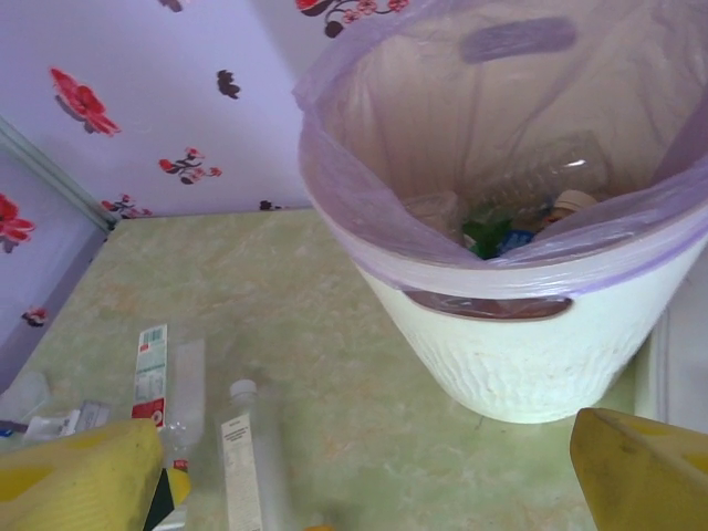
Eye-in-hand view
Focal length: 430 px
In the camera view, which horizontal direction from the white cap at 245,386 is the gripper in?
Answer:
right
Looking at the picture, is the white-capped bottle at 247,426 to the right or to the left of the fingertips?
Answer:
left
